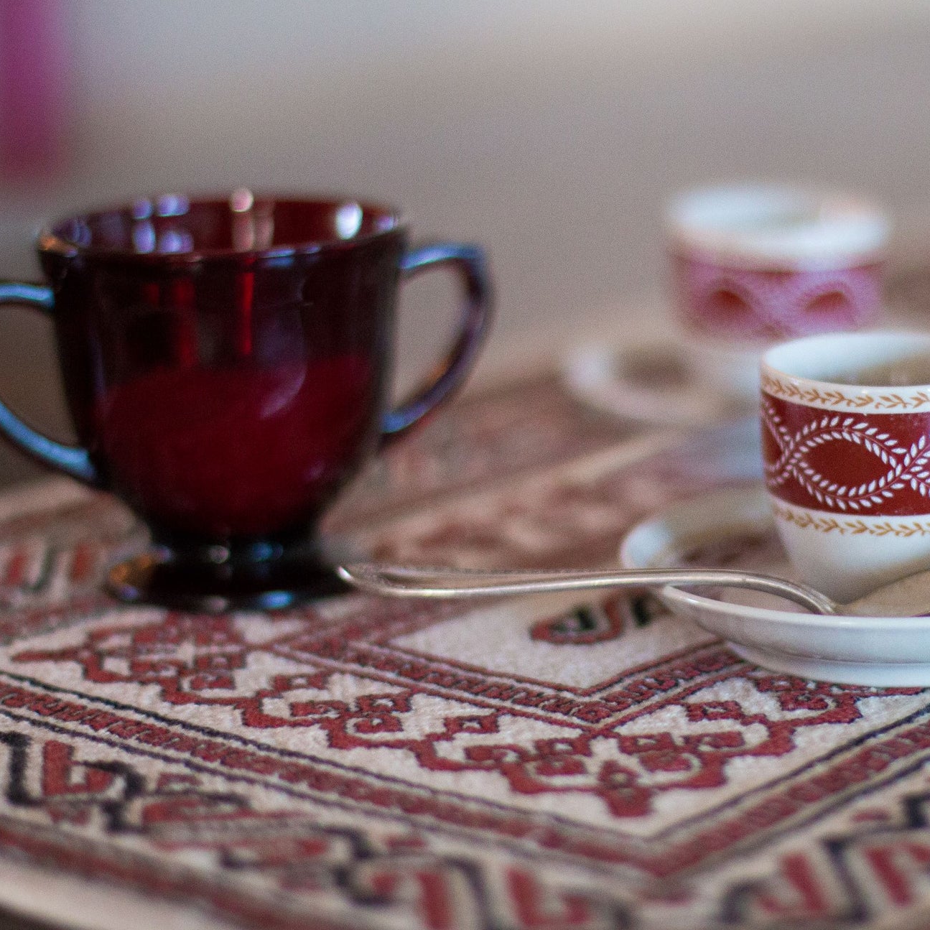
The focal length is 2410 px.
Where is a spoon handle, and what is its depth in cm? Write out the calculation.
Pixel: (567, 581)
Opposite edges: (341, 577), (831, 606)
Span in pixels = sqrt((831 - 341)**2 + (606 - 577)**2) = 491 px
Physical span ~ 10.3 cm
Depth = focal length * physical span / span in pixels = 2410 * 10.3 / 491 = 50.6 cm
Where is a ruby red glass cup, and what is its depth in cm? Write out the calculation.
Pixel: (225, 375)
Opposite edges: (24, 450), (485, 279)
Span in pixels = sqrt((485 - 24)**2 + (450 - 279)**2) = 492 px
Physical span ~ 11.0 cm
Depth = focal length * physical span / span in pixels = 2410 * 11.0 / 492 = 53.9 cm
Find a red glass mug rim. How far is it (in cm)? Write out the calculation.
Pixel: (224, 207)
Opposite edges: (39, 235), (406, 218)
Span in pixels = sqrt((406 - 39)**2 + (235 - 218)**2) = 367 px
Physical span ~ 8.8 cm
Depth = focal length * physical span / span in pixels = 2410 * 8.8 / 367 = 57.8 cm
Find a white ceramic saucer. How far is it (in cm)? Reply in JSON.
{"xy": [903, 638], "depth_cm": 47.9}
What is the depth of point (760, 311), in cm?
69.1
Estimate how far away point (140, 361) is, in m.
0.524
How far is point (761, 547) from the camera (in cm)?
57.0
